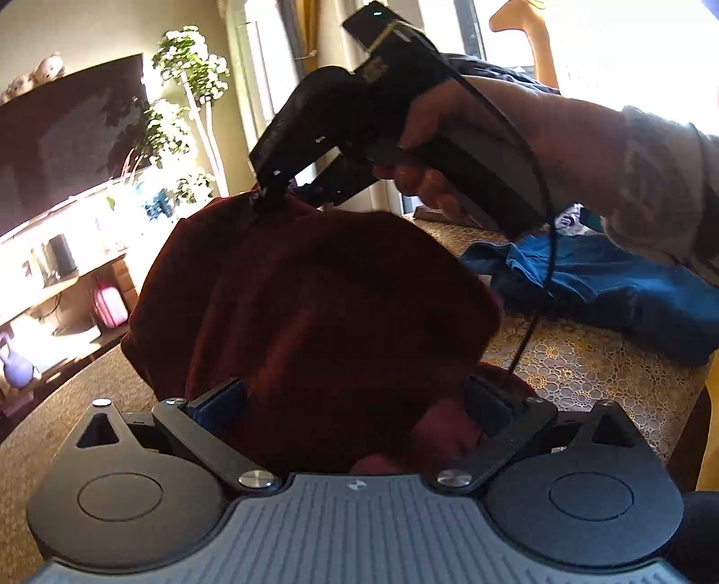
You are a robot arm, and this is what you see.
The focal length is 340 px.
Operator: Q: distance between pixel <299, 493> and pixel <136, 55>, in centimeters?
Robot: 207.7
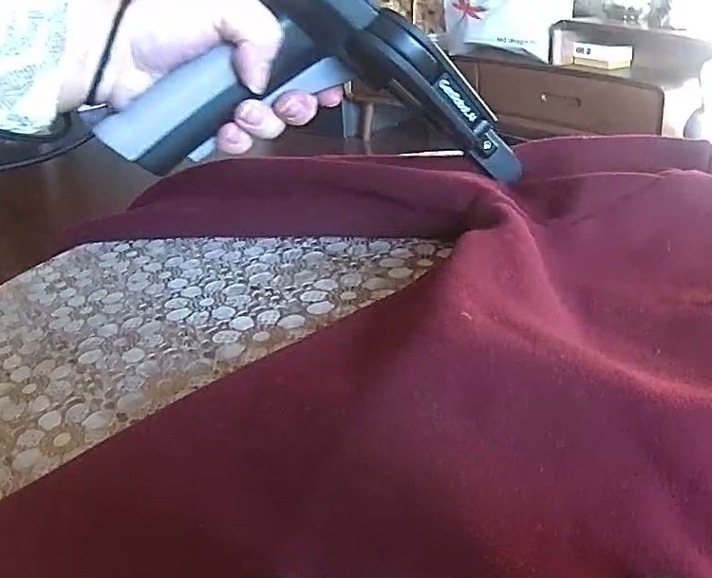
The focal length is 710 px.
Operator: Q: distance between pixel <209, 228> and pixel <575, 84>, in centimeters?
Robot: 154.1
